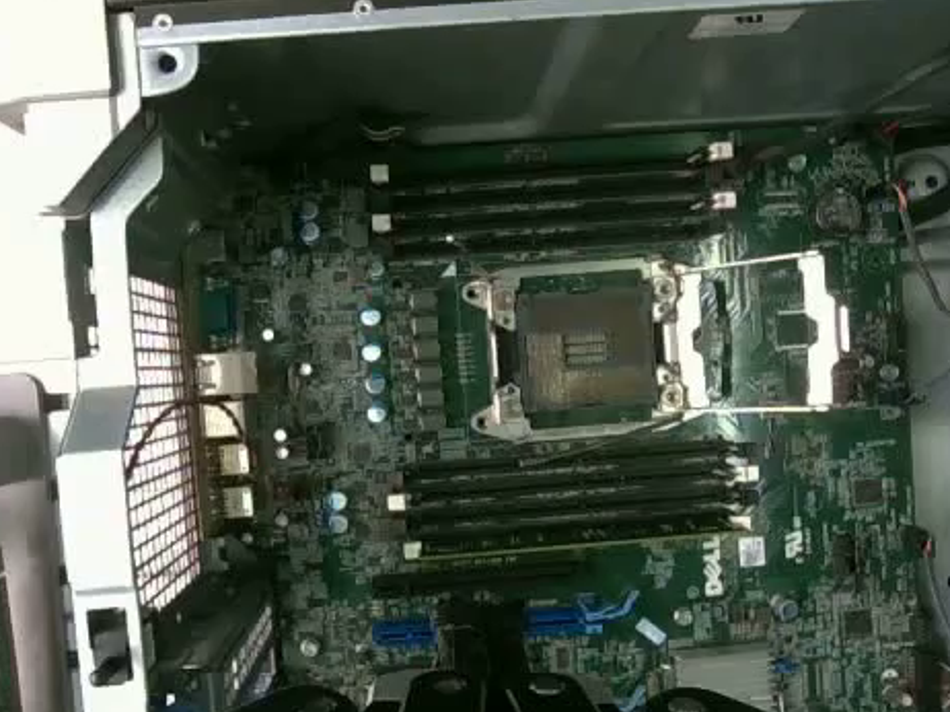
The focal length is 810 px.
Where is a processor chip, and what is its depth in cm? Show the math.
Location: (582, 340)
Endpoints: (519, 352), (652, 341)
Size in pixels = √((652 - 519)² + (352 - 341)²) = 133 px
Physical size ≈ 5.8 cm
Depth = focal length · physical size / size in pixels = 810 · 5.8 / 133 = 35.3 cm
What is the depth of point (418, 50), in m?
0.226
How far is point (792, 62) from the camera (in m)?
0.277
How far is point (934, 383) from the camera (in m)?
0.364
